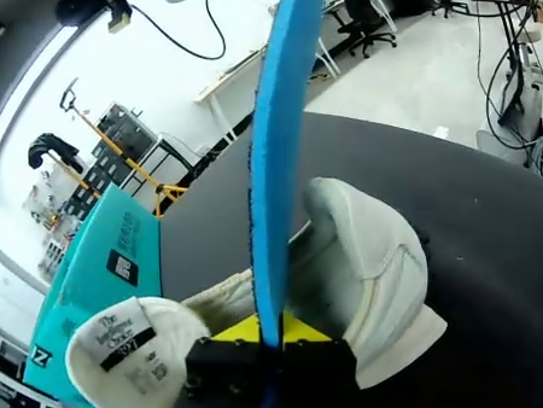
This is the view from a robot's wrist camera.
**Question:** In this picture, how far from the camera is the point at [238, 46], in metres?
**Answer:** 2.64 metres

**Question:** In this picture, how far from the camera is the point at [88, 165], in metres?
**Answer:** 2.13 metres

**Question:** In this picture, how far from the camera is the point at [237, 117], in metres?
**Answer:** 3.03 metres

